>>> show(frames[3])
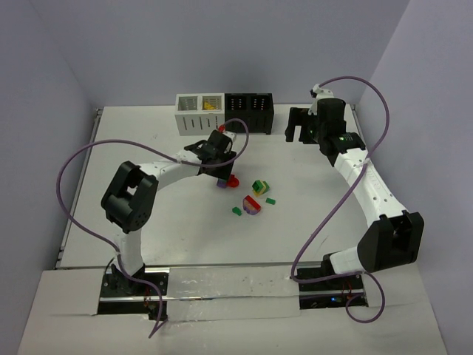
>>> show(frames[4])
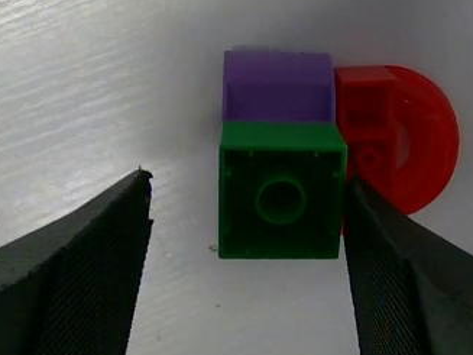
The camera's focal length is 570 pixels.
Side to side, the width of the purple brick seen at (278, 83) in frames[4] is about 3.0 cm.
